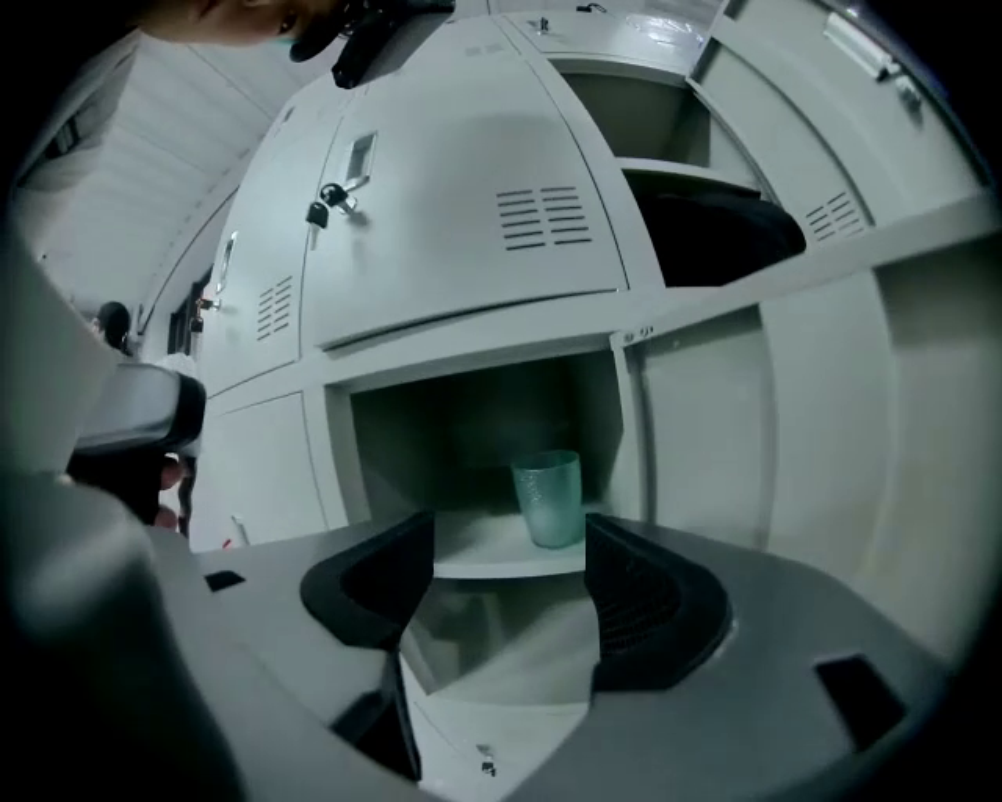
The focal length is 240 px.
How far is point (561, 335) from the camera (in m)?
0.150
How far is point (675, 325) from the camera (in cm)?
9.9
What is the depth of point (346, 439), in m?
0.194
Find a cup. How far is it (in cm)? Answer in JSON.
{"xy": [551, 498], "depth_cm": 23.0}
